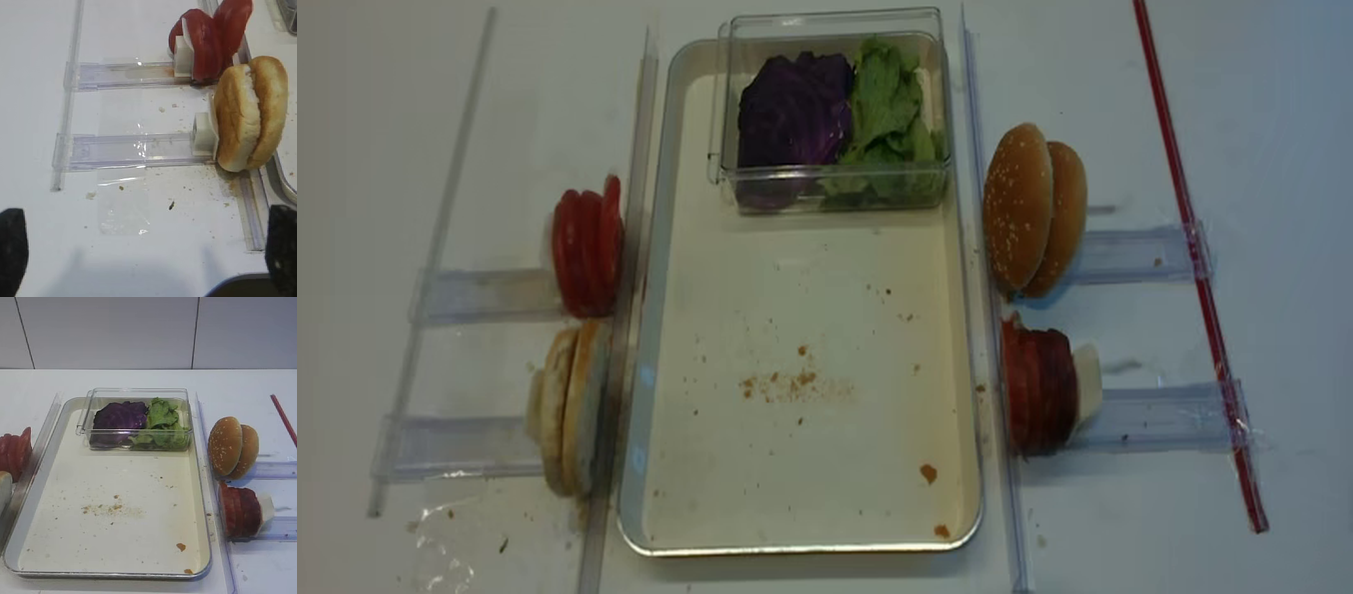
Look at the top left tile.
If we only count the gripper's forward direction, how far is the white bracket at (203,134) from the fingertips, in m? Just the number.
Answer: 0.174
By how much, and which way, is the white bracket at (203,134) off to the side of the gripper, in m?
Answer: 0.051 right
